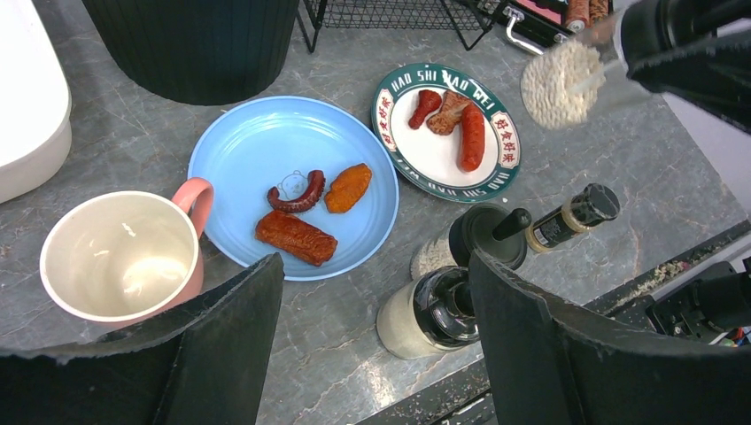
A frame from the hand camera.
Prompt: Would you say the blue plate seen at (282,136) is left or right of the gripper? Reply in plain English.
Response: To center on the blue plate seen at (282,136), the arm must translate left.

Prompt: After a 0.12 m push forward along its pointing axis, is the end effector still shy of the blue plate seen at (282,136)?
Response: Yes.

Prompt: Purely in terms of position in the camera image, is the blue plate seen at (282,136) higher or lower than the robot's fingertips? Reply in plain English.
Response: In the camera image, the blue plate seen at (282,136) appears higher than the robot's fingertips.

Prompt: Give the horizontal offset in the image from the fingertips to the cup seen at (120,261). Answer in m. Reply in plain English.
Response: The side-to-side move that centers the gripper on the cup seen at (120,261) is 0.193 m left.

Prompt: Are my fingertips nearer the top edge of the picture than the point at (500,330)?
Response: Yes.

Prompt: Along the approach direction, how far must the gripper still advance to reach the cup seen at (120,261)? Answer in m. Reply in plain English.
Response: The approach-axis offset between the TCP and the cup seen at (120,261) is 0.074 m.

